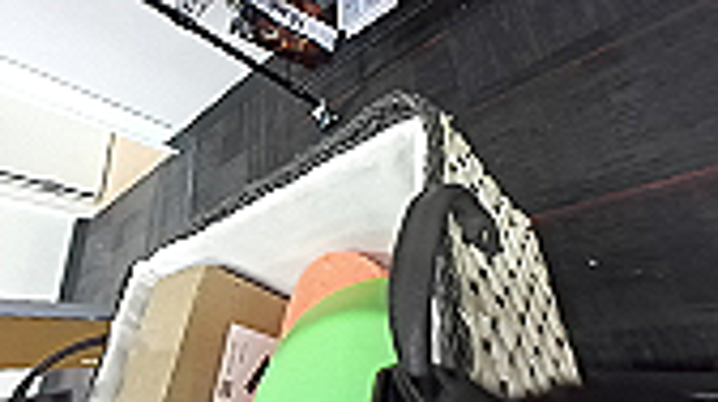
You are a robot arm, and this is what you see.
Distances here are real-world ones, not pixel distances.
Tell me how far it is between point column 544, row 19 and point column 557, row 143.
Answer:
That's roughly 31 centimetres.
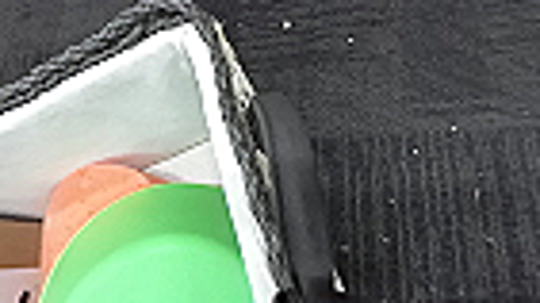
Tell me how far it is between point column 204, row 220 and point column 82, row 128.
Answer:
That's roughly 11 centimetres.
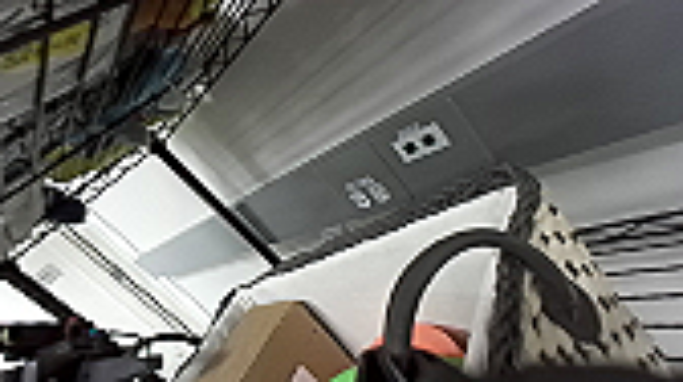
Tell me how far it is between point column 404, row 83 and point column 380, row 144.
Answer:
That's roughly 8 centimetres.
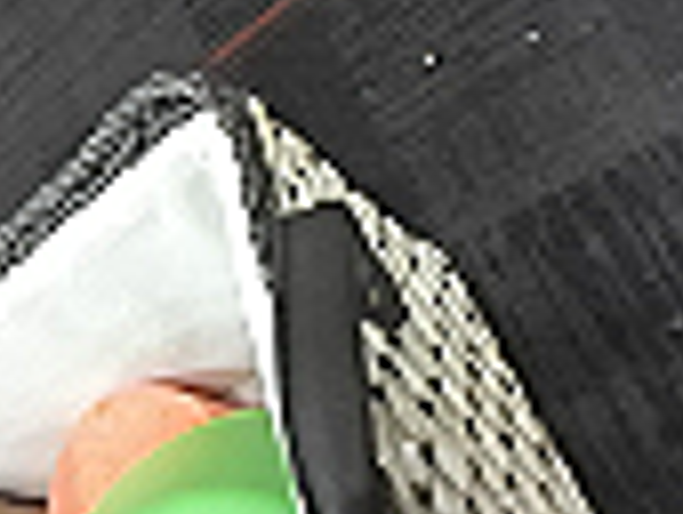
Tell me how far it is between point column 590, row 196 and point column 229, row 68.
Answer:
That's roughly 31 centimetres.
